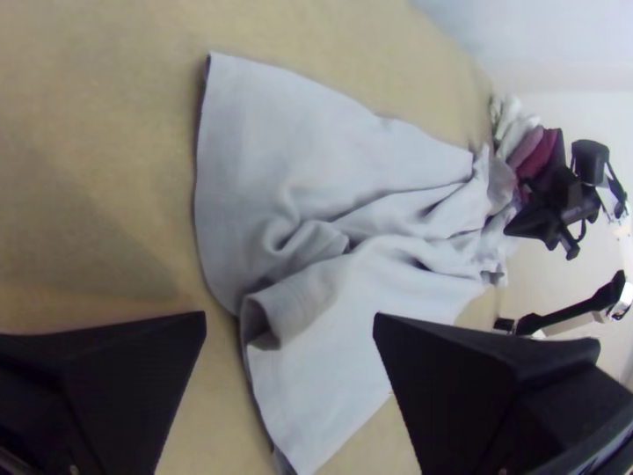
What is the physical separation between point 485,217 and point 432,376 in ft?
1.44

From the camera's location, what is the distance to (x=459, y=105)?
0.39 metres

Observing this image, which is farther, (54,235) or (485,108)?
(485,108)

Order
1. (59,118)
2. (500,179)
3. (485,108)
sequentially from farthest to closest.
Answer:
(485,108) > (500,179) > (59,118)

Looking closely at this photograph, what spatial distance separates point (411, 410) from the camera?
0.257 feet

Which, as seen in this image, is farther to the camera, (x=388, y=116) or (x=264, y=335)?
(x=388, y=116)

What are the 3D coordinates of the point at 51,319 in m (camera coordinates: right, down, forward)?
(-0.092, 0.029, 0.073)

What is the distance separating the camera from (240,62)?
11.8 cm

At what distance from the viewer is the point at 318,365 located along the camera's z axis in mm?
169

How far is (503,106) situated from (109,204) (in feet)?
2.61

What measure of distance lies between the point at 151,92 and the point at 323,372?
175 mm

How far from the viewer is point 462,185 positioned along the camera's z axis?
0.32 m

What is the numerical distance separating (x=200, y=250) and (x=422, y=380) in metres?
0.10

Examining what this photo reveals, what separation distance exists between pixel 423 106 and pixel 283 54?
18.9 cm

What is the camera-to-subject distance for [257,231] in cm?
13.2

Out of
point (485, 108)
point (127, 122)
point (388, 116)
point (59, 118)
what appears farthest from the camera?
point (485, 108)

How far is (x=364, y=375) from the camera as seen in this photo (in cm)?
20.0

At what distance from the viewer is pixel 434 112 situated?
30.7cm

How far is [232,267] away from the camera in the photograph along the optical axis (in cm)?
12.7

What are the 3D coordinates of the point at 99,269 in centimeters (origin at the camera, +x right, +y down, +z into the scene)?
(-7.7, 1.1, 8.8)

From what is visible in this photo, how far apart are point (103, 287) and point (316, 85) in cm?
14.3

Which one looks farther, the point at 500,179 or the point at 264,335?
the point at 500,179

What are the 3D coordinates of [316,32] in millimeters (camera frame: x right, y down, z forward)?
(3, -133, 166)
